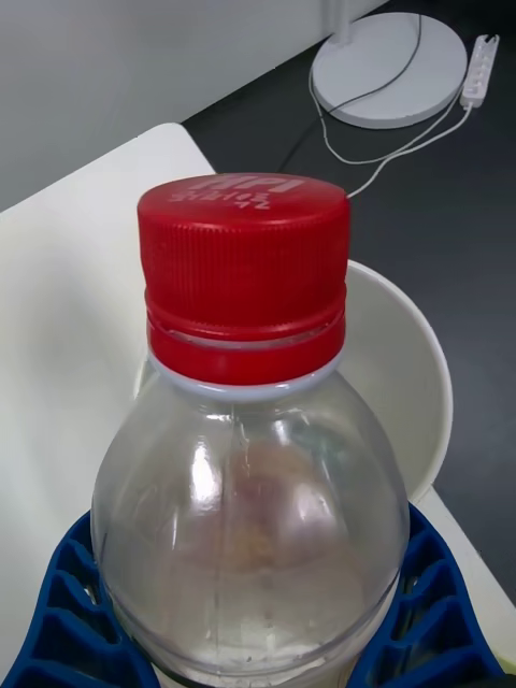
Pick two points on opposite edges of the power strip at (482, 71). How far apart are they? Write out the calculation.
Actual size ≈ 8.0 cm
Endpoints: (469, 68), (491, 74)
Size in the image = √((491 − 469)² + (74 − 68)²) = 23 px
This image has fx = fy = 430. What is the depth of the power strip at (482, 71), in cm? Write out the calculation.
Depth = focal length × actual size / size in the image = 430 × 8.0 / 23 = 149.6 cm
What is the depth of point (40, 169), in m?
1.56
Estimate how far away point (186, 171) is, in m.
0.67
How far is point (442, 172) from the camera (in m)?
1.46
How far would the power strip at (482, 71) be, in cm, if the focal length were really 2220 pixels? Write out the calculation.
Depth = focal length × actual size / size in the image = 2220 × 8.0 / 23 = 772.2 cm
